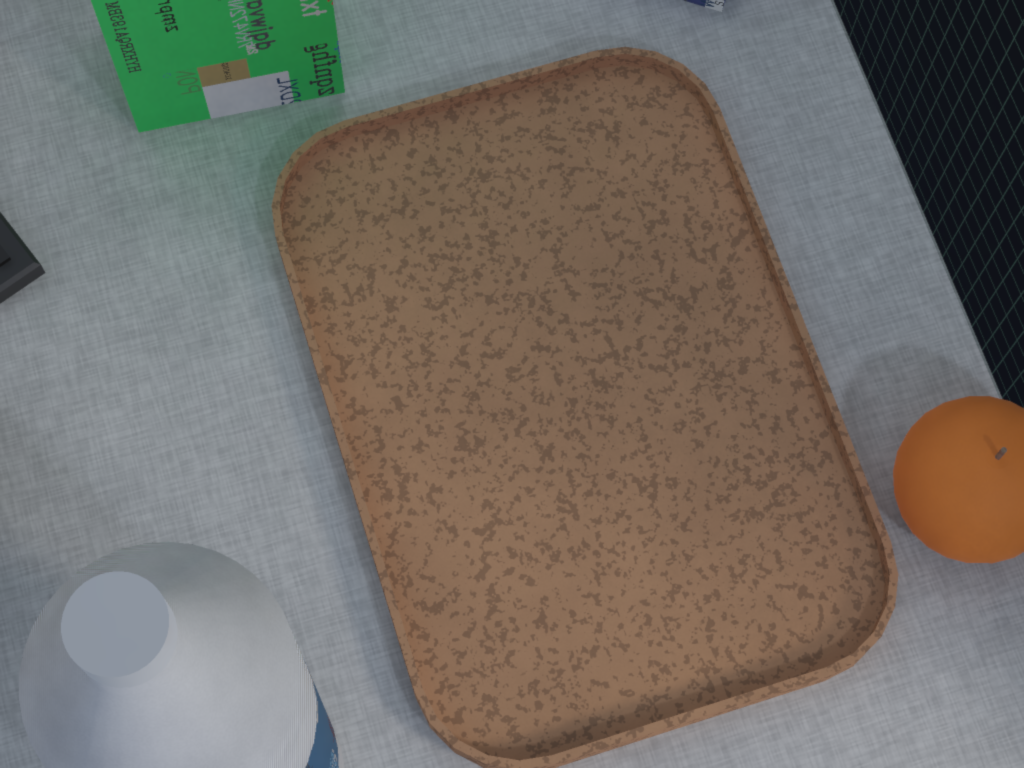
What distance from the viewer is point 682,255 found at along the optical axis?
3.011ft

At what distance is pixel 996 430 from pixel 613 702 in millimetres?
201

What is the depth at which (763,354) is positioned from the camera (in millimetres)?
902

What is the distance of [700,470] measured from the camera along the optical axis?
883 mm

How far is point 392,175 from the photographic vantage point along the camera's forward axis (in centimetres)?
92.9

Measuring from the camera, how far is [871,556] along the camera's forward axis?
871 millimetres

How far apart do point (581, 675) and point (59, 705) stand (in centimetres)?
31.6

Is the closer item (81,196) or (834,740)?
(834,740)

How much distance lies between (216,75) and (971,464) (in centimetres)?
38.2

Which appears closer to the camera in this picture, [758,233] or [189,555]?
[189,555]

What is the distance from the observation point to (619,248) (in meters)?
0.918

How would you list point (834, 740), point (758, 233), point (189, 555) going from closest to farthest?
1. point (189, 555)
2. point (834, 740)
3. point (758, 233)

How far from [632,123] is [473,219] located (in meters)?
0.092

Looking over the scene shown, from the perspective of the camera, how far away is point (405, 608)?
86.0 cm

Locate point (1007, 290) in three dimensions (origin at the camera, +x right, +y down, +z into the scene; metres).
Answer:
(0.318, -0.060, 1.254)

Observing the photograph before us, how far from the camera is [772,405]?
2.933 feet

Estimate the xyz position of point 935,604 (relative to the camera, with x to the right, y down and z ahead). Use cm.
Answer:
(18.8, 9.8, 86.8)

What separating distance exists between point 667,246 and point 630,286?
0.027m

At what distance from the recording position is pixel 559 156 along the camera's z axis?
3.063 feet

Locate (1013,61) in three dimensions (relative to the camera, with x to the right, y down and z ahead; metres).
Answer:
(0.293, -0.189, 1.143)

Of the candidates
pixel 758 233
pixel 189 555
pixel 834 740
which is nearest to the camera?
pixel 189 555

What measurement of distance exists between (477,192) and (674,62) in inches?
4.50

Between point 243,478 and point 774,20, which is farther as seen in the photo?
point 774,20
